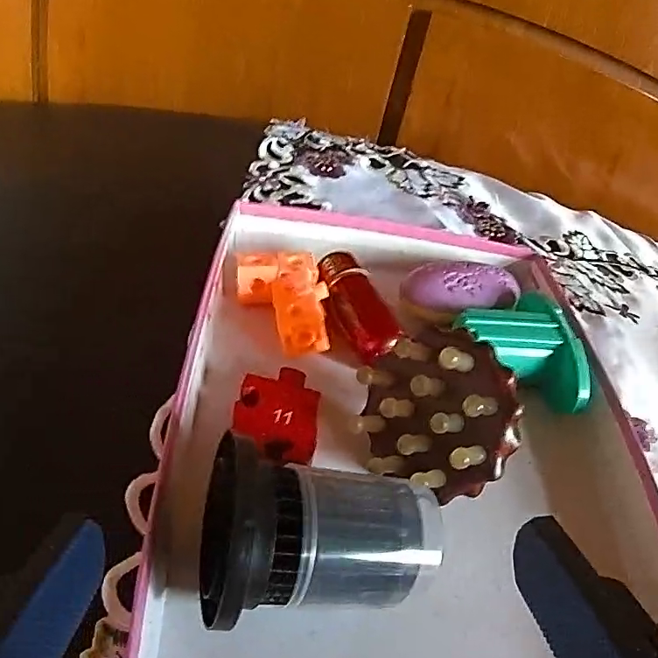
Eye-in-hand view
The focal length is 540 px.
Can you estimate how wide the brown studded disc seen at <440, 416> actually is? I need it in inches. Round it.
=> 2 in.
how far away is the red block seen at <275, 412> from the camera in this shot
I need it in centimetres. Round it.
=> 20 cm.
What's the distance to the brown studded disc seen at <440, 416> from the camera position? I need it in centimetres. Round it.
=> 18 cm.
